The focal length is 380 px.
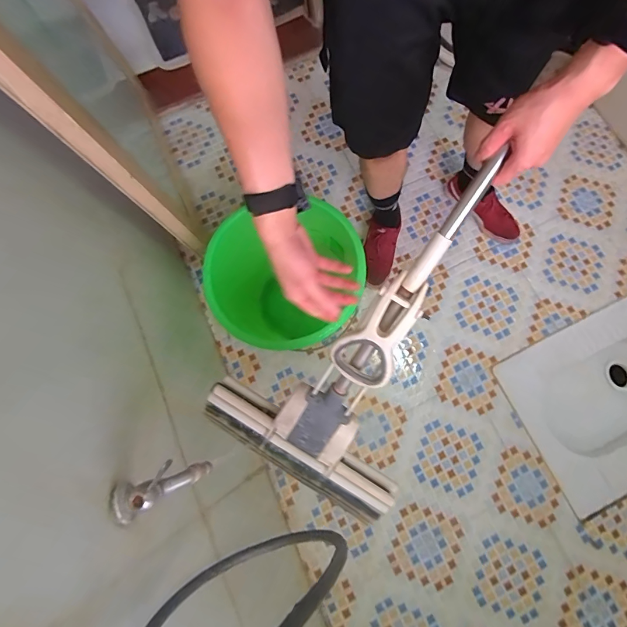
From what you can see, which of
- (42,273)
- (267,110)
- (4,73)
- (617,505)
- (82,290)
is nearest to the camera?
(267,110)

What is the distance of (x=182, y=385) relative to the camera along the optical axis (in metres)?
1.070

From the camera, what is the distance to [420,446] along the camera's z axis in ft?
3.332

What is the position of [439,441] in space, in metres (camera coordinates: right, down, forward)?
(0.340, 0.332, 1.011)

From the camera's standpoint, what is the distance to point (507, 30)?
0.431 m

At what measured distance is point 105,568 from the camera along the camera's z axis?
44.7 cm

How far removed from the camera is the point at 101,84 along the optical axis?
1260mm

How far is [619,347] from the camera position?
113.3cm

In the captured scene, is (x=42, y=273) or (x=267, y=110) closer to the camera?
(x=267, y=110)

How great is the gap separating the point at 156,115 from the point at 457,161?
3.218 feet

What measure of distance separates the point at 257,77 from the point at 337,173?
2.815ft

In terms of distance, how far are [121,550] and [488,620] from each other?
0.887 metres

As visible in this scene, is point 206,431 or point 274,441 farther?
point 206,431

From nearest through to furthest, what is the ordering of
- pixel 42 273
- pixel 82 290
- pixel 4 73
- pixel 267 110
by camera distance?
pixel 267 110 < pixel 4 73 < pixel 42 273 < pixel 82 290

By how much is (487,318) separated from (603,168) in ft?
2.048

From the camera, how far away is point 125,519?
0.486 meters

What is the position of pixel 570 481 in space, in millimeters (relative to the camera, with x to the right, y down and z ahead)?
(675, 433, 963)

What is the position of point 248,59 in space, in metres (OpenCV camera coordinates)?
(-0.058, -0.237, 0.348)

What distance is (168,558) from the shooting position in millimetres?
529

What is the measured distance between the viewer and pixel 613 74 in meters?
0.320

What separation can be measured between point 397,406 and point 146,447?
2.108 ft

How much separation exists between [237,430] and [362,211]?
29.97 inches
